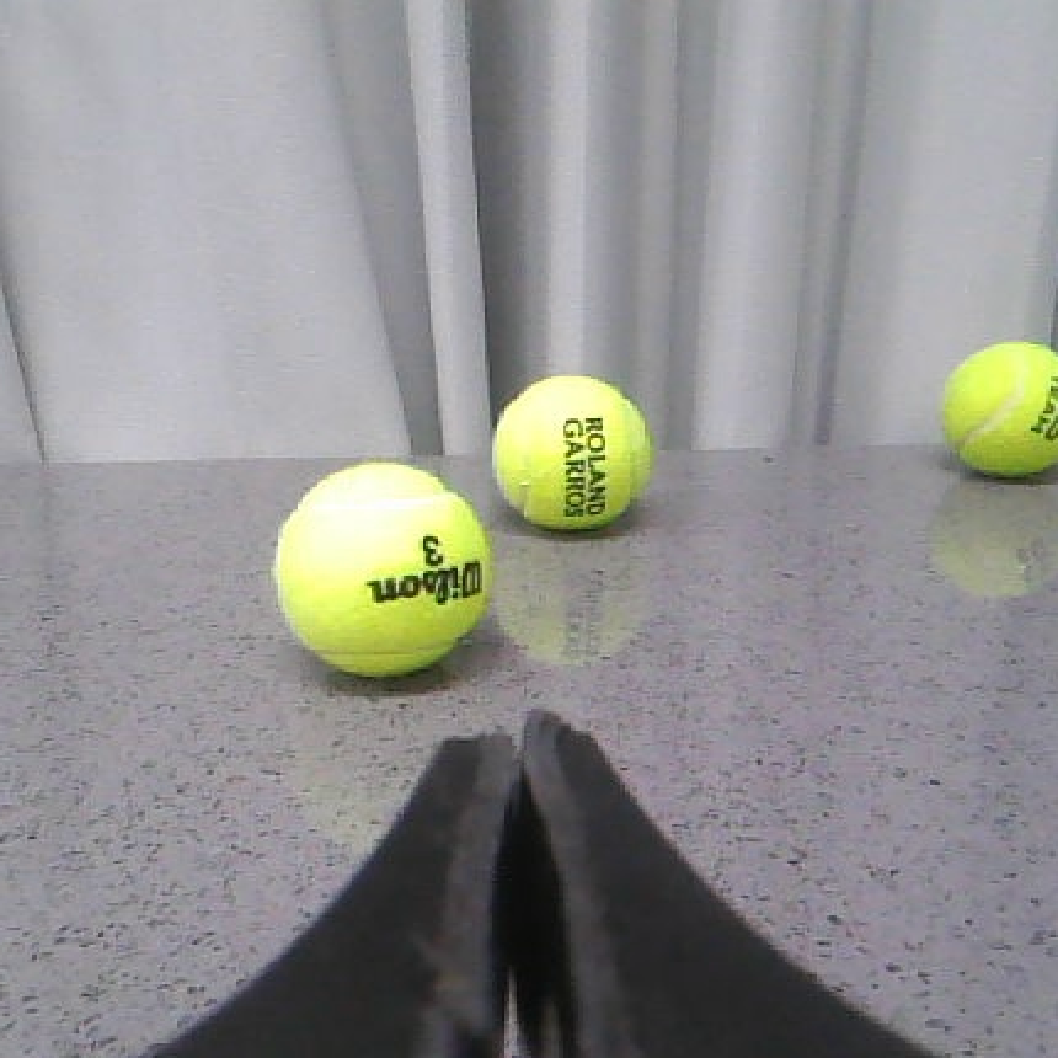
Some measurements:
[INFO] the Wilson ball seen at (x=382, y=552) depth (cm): 36
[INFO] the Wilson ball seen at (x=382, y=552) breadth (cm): 7
